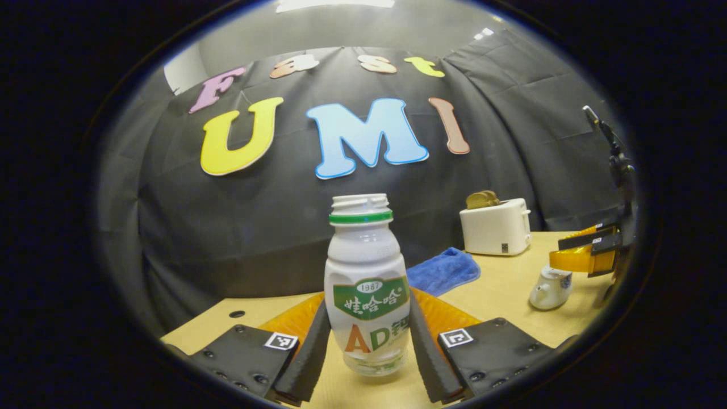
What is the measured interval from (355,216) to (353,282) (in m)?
0.041

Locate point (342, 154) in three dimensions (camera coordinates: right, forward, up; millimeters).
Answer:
(-69, 537, 187)

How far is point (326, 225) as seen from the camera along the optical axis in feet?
1.701

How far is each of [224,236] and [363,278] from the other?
0.603 meters

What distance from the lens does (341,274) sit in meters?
0.094

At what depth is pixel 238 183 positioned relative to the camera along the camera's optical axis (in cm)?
48.6

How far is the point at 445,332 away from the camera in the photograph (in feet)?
0.224

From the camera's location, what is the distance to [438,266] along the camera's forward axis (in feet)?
1.436

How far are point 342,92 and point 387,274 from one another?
2.416ft

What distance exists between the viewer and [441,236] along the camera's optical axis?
22.89 inches

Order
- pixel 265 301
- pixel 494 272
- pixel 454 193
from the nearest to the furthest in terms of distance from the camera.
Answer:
pixel 494 272 < pixel 265 301 < pixel 454 193

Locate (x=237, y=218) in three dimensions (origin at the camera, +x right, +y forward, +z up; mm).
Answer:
(-408, 478, -40)

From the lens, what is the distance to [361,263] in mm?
94

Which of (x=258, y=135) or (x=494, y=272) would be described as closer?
(x=494, y=272)

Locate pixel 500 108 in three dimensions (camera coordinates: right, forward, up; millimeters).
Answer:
(810, 699, 672)

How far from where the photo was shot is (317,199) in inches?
20.49

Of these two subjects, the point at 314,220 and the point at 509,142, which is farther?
the point at 509,142

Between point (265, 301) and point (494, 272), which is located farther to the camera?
point (265, 301)

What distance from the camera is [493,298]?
10.15 inches

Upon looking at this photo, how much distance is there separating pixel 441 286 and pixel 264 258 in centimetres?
51.8

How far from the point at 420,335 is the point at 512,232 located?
50.5 cm

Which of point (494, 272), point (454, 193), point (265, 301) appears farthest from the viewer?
point (454, 193)

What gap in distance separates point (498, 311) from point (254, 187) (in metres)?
0.717
